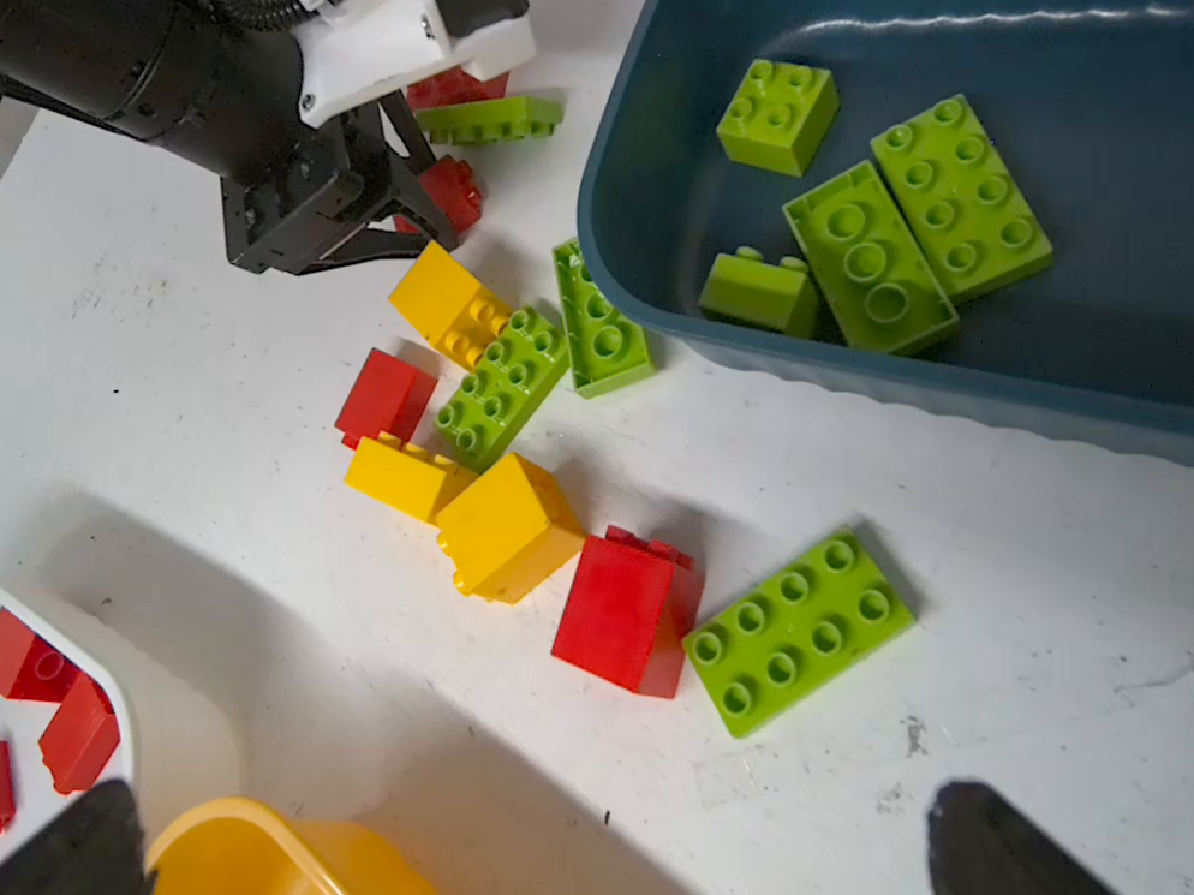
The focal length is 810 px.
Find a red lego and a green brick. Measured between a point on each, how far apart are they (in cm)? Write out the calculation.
Red lego: pixel (630, 614), depth ≈ 24.9 cm
Green brick: pixel (822, 614), depth ≈ 24.3 cm
Gap across the image ≈ 5.7 cm
Depth gap = 24.9 − 24.3 = 0.6 cm
Straight-line distance = √(gap across the image² + depth gap²) = √(5.7² + 0.6²) = 5.7 cm
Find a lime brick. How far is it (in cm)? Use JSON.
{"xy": [887, 298], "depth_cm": 26.4}
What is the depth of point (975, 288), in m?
0.253
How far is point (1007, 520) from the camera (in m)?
0.237
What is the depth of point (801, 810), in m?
0.237
